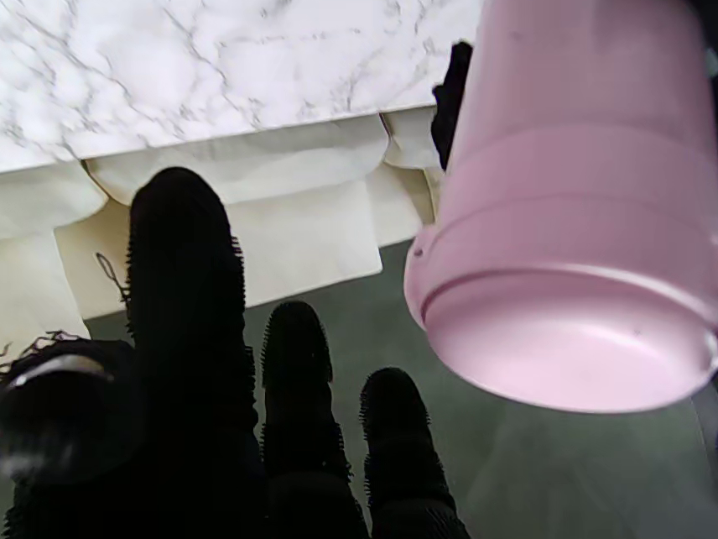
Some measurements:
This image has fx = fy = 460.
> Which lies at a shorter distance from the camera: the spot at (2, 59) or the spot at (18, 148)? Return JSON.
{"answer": "spot at (2, 59)"}
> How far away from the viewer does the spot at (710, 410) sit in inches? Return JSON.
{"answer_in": 45.3}
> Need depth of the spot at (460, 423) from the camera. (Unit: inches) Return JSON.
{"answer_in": 28.8}
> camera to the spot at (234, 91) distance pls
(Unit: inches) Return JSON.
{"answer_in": 15.2}
